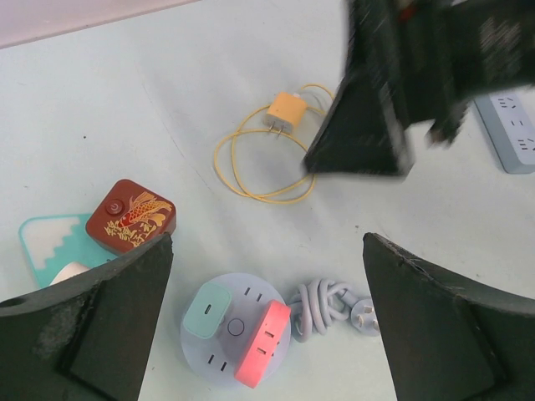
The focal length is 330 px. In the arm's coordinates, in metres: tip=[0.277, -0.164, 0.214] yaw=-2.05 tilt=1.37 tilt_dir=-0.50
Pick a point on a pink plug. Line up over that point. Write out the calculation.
Pink plug: at (263, 347)
Spot straight below the gripper: (255, 310)
Error right in the picture ≈ 0.005 m
Error up in the picture ≈ -0.036 m
Picture right, in the arm's axes = (cos(yaw), sin(yaw)) = (cos(-2.05), sin(-2.05)) = (-0.461, -0.887)
Picture up, in the arm's axes = (-sin(yaw), cos(yaw)) = (0.887, -0.461)
Move = error right × picture right + error up × picture up = 0.005 × (-0.461, -0.887) + (-0.036) × (0.887, -0.461) = (-0.034, 0.012) m
Goal = tip + move = (0.277, -0.164) + (-0.034, 0.012) = (0.243, -0.152) m
Distance to move = √((-0.034)² + 0.012²) = 0.036 m
Lined up before the move (within 0.02 m)? 0.036 ≥ 0.02, so no
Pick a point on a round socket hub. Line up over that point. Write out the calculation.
Round socket hub: at (235, 328)
Spot straight below the gripper: (255, 310)
Error right in the picture ≈ -0.018 m
Error up in the picture ≈ -0.016 m
Picture right, in the arm's axes = (cos(yaw), sin(yaw)) = (cos(-2.05), sin(-2.05)) = (-0.461, -0.887)
Picture up, in the arm's axes = (-sin(yaw), cos(yaw)) = (0.887, -0.461)
Move = error right × picture right + error up × picture up = -0.018 × (-0.461, -0.887) + (-0.016) × (0.887, -0.461) = (-0.006, 0.023) m
Goal = tip + move = (0.277, -0.164) + (-0.006, 0.023) = (0.271, -0.141) m
Distance to move = √((-0.006)² + 0.023²) = 0.024 m
Lined up before the move (within 0.02 m)? 0.024 ≥ 0.02, so no
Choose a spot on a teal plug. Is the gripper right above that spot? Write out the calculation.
Teal plug: at (206, 309)
Spot straight below the gripper: (255, 310)
Error right in the picture ≈ -0.039 m
Error up in the picture ≈ -0.007 m
Picture right, in the arm's axes = (cos(yaw), sin(yaw)) = (cos(-2.05), sin(-2.05)) = (-0.461, -0.887)
Picture up, in the arm's axes = (-sin(yaw), cos(yaw)) = (0.887, -0.461)
Move = error right × picture right + error up × picture up = -0.039 × (-0.461, -0.887) + (-0.007) × (0.887, -0.461) = (0.012, 0.038) m
Goal = tip + move = (0.277, -0.164) + (0.012, 0.038) = (0.289, -0.126) m
Distance to move = √(0.012² + 0.038²) = 0.040 m
Lined up (within 0.02 m)? 0.040 ≥ 0.02, so no
